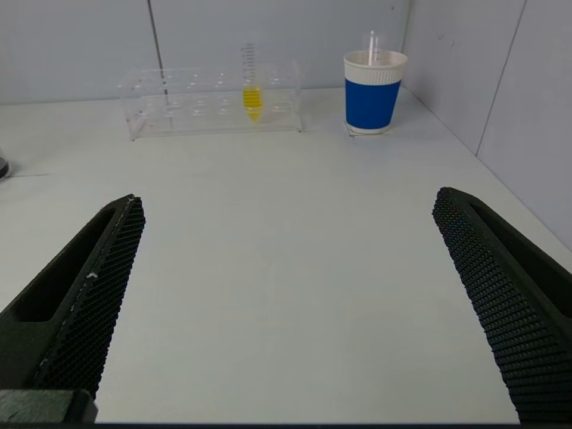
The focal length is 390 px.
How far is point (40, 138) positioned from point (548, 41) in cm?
60.5

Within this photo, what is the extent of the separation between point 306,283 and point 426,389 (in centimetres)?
11.0

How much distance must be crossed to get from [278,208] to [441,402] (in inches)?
8.67

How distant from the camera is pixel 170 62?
0.637m

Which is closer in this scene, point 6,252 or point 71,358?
point 71,358

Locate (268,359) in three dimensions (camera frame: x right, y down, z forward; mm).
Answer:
(-12, 94, 249)

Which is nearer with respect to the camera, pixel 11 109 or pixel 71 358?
pixel 71 358

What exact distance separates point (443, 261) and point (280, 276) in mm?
133

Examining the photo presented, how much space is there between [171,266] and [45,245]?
0.418ft

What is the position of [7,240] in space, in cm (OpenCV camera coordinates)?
(-26.3, 2.4, 34.7)

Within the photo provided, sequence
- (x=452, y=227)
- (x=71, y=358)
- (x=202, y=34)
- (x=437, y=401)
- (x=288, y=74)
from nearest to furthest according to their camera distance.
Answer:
(x=71, y=358) → (x=452, y=227) → (x=437, y=401) → (x=202, y=34) → (x=288, y=74)

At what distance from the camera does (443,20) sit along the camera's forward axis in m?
0.532

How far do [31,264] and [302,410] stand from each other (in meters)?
0.259

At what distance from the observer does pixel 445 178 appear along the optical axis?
43.2cm

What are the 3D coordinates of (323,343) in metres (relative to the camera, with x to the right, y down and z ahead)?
(0.024, 0.086, 0.260)

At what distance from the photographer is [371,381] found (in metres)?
0.238

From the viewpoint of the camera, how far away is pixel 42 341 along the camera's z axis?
70 millimetres

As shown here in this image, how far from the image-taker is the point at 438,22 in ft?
1.796

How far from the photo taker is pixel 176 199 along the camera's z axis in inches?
15.79

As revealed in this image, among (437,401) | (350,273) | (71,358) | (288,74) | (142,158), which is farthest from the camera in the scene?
(288,74)

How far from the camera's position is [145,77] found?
643 millimetres

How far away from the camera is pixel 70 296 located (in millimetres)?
82

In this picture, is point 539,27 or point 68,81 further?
point 68,81
